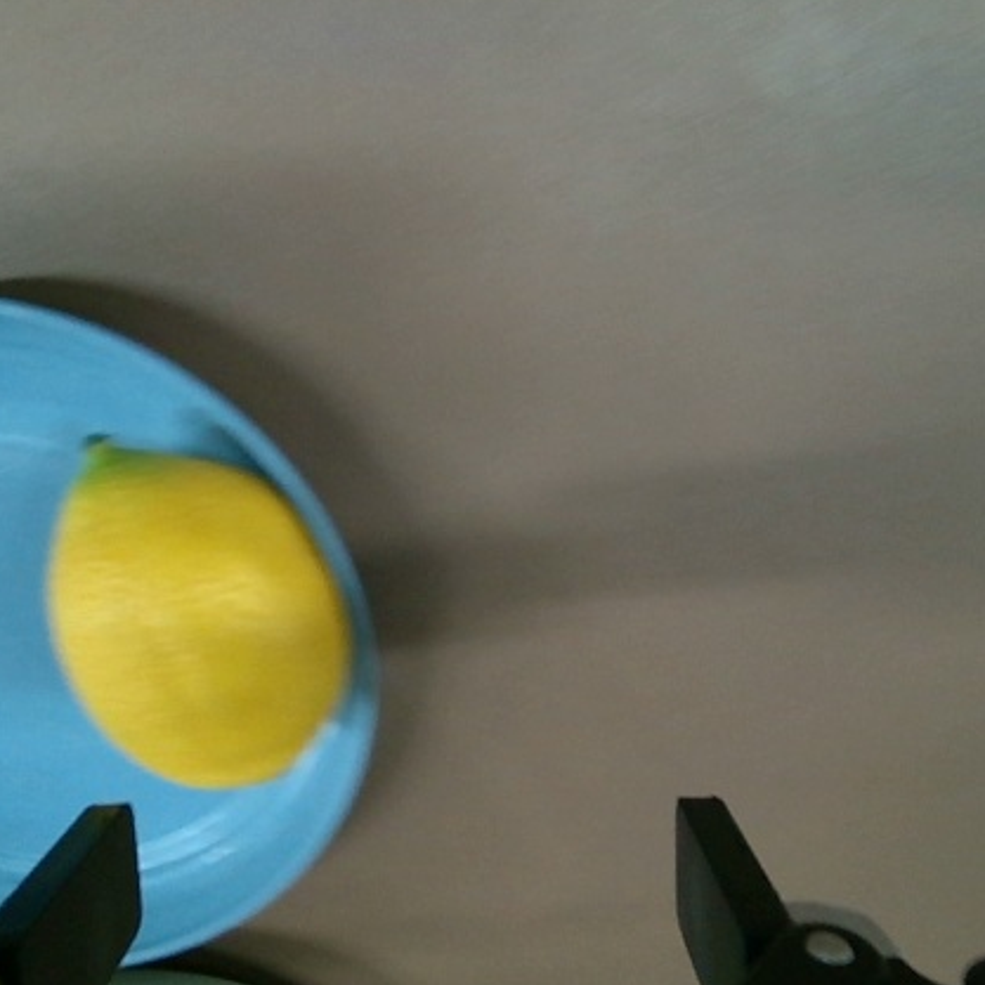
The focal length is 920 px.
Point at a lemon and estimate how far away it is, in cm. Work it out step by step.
Position in the image: (199, 629)
Edges: (166, 775), (228, 469)
Apparent span = sqrt((228 - 166)^2 + (775 - 469)^2) = 312 px
Actual span: about 7.3 cm
Depth = focal length * actual span / apparent span = 920 * 7.3 / 312 = 21.5 cm
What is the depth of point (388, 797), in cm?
27.7
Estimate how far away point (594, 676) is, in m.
0.263
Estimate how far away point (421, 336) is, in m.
0.231
